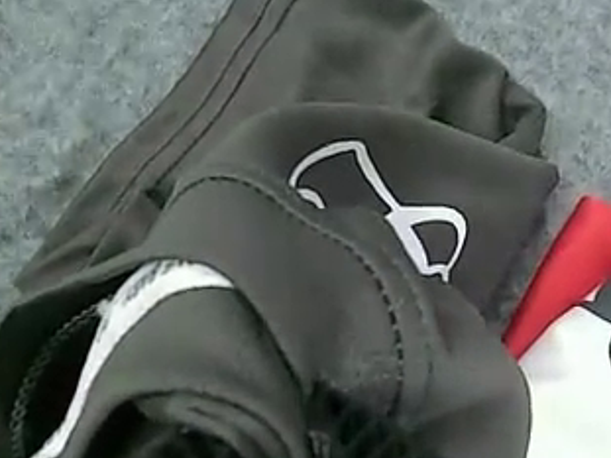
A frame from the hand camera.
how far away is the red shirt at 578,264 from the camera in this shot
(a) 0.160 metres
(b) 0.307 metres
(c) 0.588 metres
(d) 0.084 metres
b
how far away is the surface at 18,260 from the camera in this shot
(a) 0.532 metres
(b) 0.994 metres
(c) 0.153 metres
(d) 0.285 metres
d
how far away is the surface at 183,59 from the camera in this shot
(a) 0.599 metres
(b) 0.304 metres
b
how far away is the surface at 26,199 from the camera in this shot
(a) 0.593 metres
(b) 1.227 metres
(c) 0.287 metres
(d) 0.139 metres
c
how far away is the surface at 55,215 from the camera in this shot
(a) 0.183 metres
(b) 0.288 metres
b
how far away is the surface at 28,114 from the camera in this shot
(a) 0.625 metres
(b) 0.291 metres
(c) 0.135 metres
b
